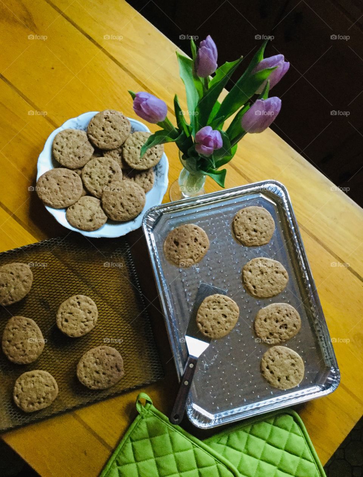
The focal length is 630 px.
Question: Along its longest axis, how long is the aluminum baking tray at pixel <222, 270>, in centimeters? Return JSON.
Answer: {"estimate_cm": 39.6}

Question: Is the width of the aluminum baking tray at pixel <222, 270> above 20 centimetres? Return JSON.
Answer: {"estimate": true}

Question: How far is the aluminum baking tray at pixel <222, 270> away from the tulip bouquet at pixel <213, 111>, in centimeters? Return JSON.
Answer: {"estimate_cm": 29.8}

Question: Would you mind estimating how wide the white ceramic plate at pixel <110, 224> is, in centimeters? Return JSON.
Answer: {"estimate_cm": 22.5}

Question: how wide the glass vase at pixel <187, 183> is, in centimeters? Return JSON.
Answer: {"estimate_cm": 6.1}

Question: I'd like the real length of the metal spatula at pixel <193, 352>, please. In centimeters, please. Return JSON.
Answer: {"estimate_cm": 24.2}

